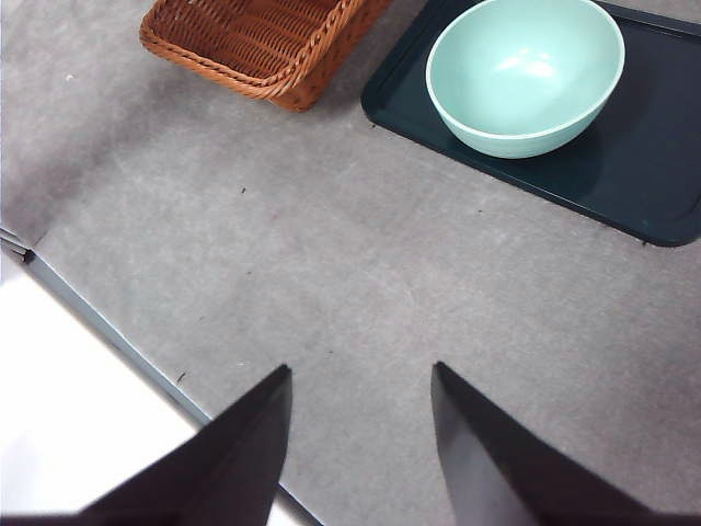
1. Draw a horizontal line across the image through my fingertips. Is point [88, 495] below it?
Yes.
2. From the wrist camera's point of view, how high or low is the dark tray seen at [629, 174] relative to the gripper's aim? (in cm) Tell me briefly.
Target offset 0.8 cm up.
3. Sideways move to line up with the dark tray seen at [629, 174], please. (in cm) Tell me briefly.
Estimate: 17.6 cm to the right.
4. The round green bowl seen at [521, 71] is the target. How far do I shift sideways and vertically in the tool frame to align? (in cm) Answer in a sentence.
It's 12.2 cm to the right and 7.0 cm up in the gripper's frame.
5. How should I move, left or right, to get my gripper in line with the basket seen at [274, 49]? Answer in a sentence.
Pretty sure it's left.
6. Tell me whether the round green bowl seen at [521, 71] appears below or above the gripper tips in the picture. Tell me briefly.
The round green bowl seen at [521, 71] appears above the gripper tips in the picture.
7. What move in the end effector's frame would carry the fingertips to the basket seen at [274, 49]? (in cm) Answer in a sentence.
Using the gripper's own axes, the move from the fingertips to the basket seen at [274, 49] is 7.8 cm to the left, 8.9 cm up and 39.3 cm forward.
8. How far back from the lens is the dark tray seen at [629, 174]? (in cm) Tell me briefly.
Somewhere near 32.5 cm.
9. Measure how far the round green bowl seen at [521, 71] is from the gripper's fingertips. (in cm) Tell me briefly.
Something like 32.8 cm.
